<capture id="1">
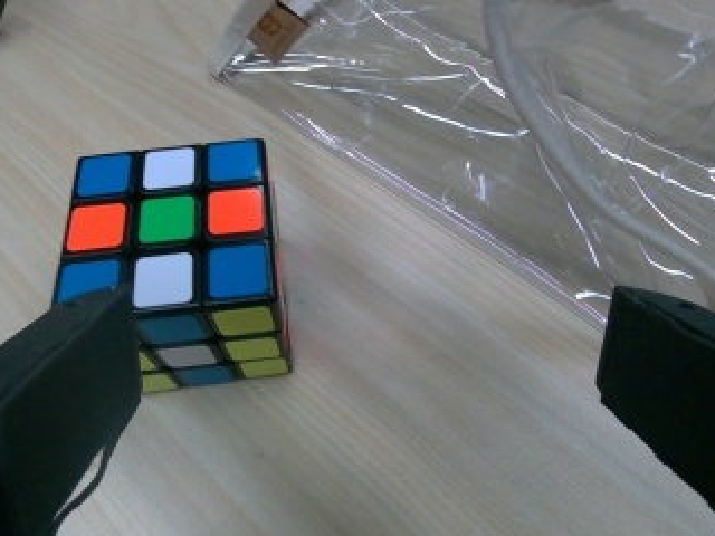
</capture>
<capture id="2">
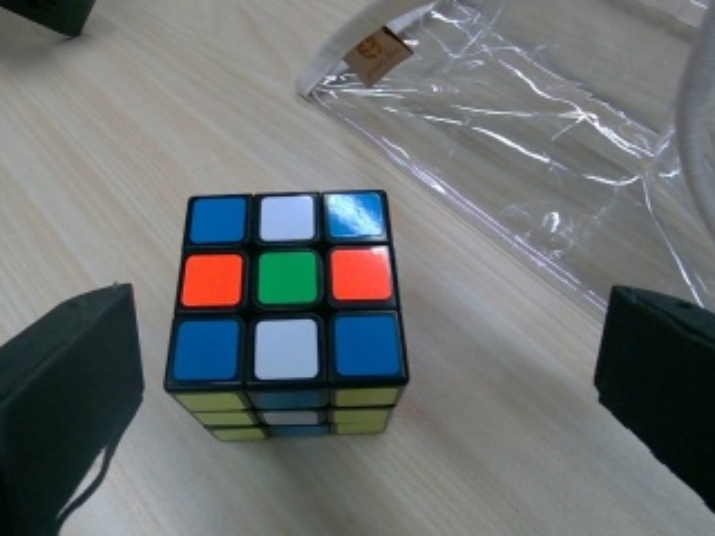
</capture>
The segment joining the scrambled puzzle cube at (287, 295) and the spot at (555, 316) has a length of 11.1 centimetres.
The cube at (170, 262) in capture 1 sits 12.1 centimetres from the camera.
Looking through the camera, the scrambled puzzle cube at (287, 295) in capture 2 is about 11.9 centimetres away.
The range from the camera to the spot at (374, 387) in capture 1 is 16.5 centimetres.
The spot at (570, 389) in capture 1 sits 16.8 centimetres from the camera.
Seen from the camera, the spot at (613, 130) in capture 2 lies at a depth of 23.5 centimetres.
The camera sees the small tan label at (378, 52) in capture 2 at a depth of 21.2 centimetres.
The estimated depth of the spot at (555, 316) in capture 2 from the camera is 18.4 centimetres.
